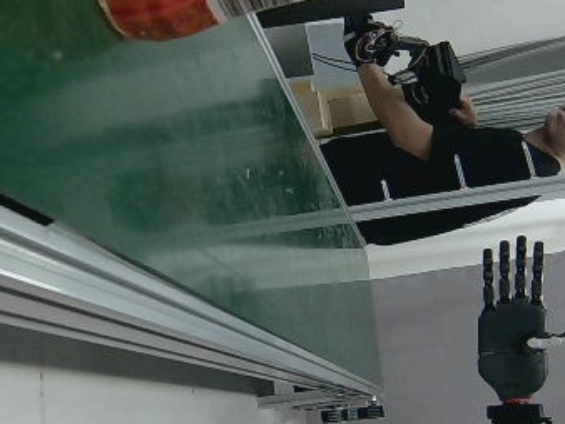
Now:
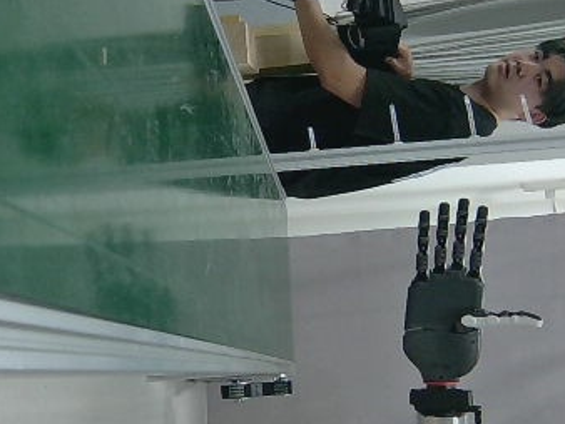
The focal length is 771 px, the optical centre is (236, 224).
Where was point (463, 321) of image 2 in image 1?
[529, 343]
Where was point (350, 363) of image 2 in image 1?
[436, 390]
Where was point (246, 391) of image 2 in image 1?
[343, 415]
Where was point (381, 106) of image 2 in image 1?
[447, 156]
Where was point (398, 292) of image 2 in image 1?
[473, 323]
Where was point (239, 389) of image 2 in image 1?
[337, 414]
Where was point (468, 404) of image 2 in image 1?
[540, 416]
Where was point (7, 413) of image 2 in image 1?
[163, 423]
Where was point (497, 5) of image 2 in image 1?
[555, 49]
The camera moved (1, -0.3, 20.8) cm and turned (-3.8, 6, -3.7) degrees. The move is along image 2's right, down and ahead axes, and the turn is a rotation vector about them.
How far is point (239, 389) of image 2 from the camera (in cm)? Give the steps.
Same point in image 1: (337, 414)
Lens distortion: small
With the camera's turn undone = (337, 414) rotated by (3.8, -6, 3.7) degrees = (244, 363)
Disparity in y = 363 - 389 = -26 px
Pixels from centre = 363 - 224 = 139 px
Depth = (focal length * move down - pixels from centre * move ahead) / disparity = (771 * (-0.3) - 139 * 20.8) / (-26) = (-231.3 - 2891.2) / (-26) = -3122.5 / (-26) = 120.1 cm
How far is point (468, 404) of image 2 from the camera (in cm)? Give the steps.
Same point in image 1: (540, 416)
Lens distortion: small
With the camera's turn undone = (540, 416) rotated by (3.8, -6, 3.7) degrees = (436, 373)
Disparity in x = 436 - 468 = -32 px
Pixels from centre = 436 - 236 = 200 px
Depth = (focal length * move right - pixels from centre * move ahead) / disparity = (771 * 1 - 200 * 20.8) / (-32) = (771 - 4160) / (-32) = -3389 / (-32) = 105.9 cm
